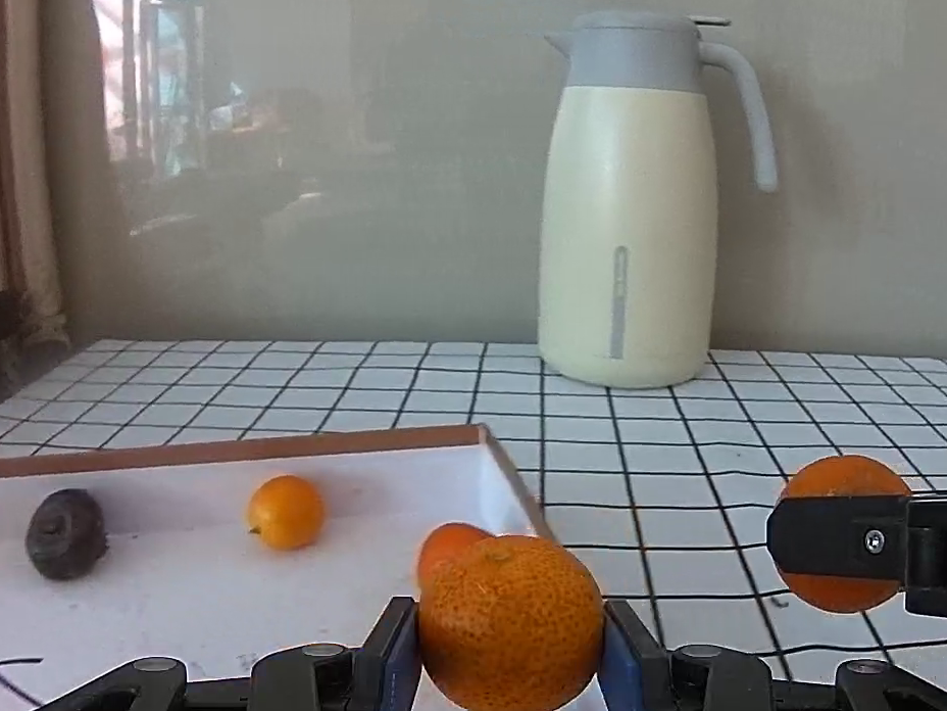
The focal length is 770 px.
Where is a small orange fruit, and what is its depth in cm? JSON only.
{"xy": [286, 510], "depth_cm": 32.9}
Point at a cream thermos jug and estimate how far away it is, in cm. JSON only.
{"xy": [634, 203], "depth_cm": 49.9}
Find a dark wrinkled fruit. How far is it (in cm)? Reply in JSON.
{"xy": [66, 535], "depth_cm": 29.8}
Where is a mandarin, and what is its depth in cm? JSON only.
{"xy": [510, 626], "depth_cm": 13.1}
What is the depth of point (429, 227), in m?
0.64
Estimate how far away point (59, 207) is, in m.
0.64
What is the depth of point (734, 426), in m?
0.49
